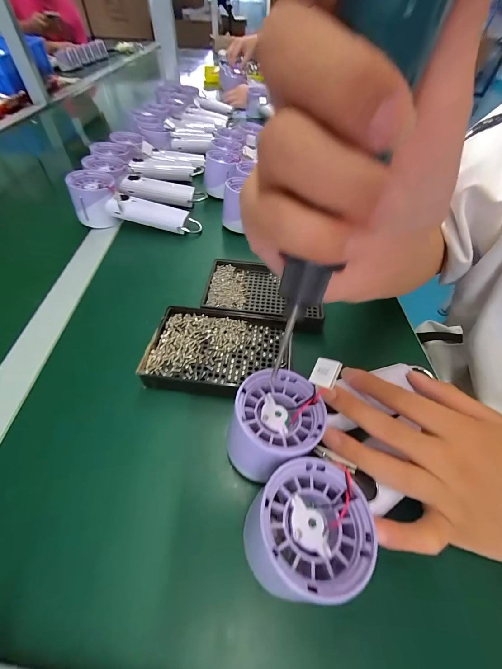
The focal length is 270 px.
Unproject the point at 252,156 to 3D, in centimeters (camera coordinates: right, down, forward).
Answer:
(0.2, -34.1, 52.3)

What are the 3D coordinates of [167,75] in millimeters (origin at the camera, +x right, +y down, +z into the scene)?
(-588, -1817, 1911)

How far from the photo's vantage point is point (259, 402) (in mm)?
200

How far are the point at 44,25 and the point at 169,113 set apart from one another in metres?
1.486

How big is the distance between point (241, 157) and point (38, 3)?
218.3 cm

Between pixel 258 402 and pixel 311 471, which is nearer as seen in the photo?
pixel 311 471

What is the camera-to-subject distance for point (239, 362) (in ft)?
0.876

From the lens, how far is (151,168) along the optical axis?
1.678ft

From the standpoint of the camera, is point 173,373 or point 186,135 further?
point 186,135

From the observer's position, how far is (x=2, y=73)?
77.9 centimetres

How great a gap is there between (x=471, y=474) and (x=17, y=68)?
135.2 cm

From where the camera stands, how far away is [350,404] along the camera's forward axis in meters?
0.203

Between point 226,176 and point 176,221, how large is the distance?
135 mm

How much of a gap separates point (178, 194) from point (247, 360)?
0.350m

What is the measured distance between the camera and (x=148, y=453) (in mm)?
353

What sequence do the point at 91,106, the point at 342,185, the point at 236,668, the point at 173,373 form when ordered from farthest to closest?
the point at 91,106 → the point at 173,373 → the point at 236,668 → the point at 342,185

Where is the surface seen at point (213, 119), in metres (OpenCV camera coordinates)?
(-0.103, -0.587, 0.743)

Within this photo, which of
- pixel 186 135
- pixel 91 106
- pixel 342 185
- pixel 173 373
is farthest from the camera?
pixel 91 106

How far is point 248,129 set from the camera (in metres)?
0.587

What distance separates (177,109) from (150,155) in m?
0.285

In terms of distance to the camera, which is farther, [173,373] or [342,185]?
[173,373]

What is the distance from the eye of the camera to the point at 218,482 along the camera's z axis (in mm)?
356

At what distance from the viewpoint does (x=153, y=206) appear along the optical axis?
421 mm
